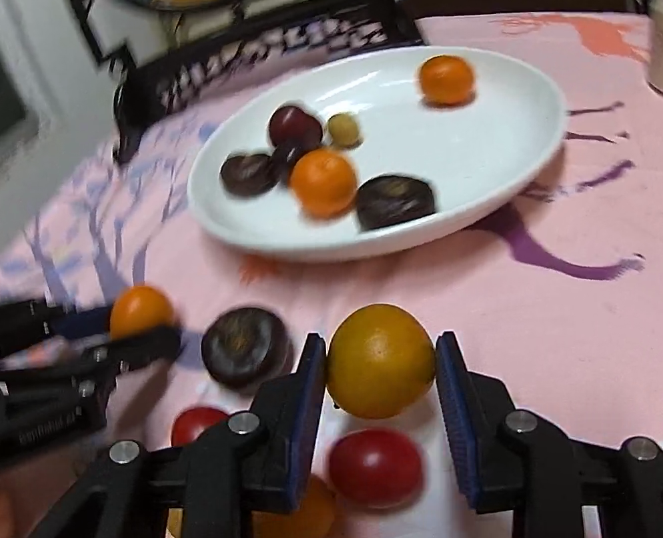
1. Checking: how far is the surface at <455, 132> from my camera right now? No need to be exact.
Roughly 0.26 m
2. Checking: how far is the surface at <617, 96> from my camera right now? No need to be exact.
Roughly 0.24 m
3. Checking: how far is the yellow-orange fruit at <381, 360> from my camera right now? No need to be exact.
Roughly 0.12 m
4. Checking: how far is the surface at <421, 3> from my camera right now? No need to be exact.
Roughly 0.93 m
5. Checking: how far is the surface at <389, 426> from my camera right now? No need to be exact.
Roughly 0.15 m
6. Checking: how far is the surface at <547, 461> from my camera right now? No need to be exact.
Roughly 0.06 m
